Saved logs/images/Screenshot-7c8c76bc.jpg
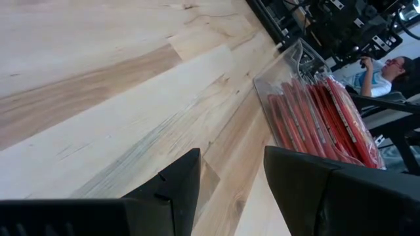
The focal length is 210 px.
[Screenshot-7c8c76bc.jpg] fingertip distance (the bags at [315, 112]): 29.4 cm
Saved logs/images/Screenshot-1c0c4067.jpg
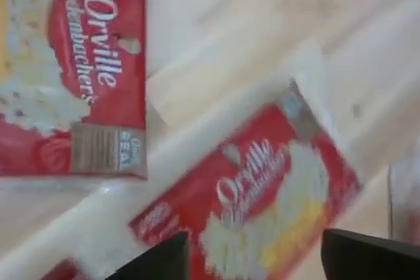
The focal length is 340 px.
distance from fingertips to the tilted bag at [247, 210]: 11.7 cm
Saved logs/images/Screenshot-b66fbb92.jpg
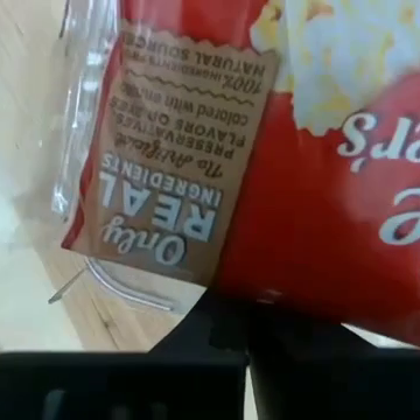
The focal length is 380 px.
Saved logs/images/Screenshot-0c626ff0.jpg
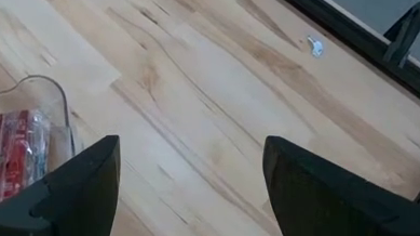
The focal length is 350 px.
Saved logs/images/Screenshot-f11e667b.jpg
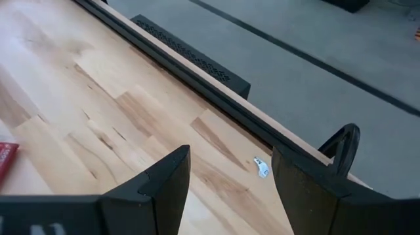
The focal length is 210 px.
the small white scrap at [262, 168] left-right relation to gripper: Right
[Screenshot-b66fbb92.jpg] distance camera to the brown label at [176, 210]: 7.9 cm
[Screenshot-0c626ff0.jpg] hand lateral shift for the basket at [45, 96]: 15.1 cm left
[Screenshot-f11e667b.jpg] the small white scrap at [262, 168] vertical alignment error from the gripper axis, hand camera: 10.4 cm down
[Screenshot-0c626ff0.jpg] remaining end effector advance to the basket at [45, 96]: 29.1 cm
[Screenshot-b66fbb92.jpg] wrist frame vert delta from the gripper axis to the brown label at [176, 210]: 2.8 cm up
